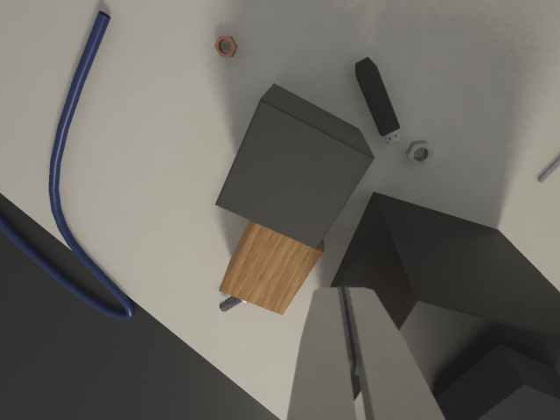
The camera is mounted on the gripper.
What distance separates the box at pixel (463, 296) from the camera? Answer in a sentence. Its depth is about 12.8 centimetres.
quick q: the plug at pixel (377, 100) under 10 centimetres from the cam? (Y/N) N.
What's the straight distance from the spot at (24, 378) over to the spot at (496, 88)? Answer in a sentence. I get 44.4 centimetres.
Estimate the camera's range to the nut at pixel (424, 157). Tell me briefly. Maybe 18.7 centimetres.
Find the distance between the block at pixel (269, 268) and the camera. Answer in a sentence. That's 19.5 centimetres.
the spot at (496, 88) or the cube at pixel (295, 167) nearer to camera
Answer in a sentence. The cube at pixel (295, 167) is nearer the lens.
